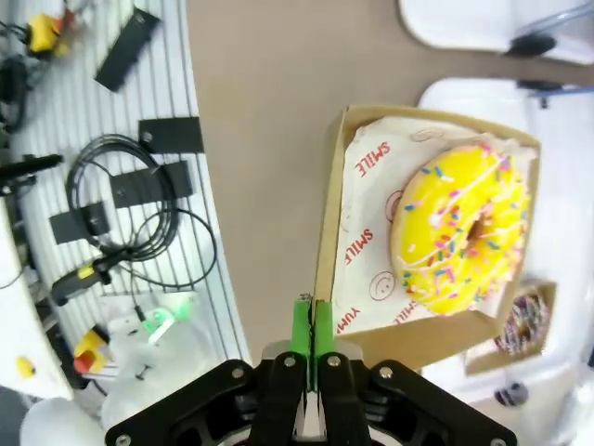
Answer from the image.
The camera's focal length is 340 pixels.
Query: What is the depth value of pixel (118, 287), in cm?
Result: About 58.5 cm from the camera.
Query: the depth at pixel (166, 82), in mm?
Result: Depth: 487 mm.
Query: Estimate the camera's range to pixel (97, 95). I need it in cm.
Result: Close to 49.5 cm.
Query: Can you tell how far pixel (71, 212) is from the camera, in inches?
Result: Looks like 21.0 in.
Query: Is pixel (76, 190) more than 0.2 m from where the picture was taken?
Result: yes
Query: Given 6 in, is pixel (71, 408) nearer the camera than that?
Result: no
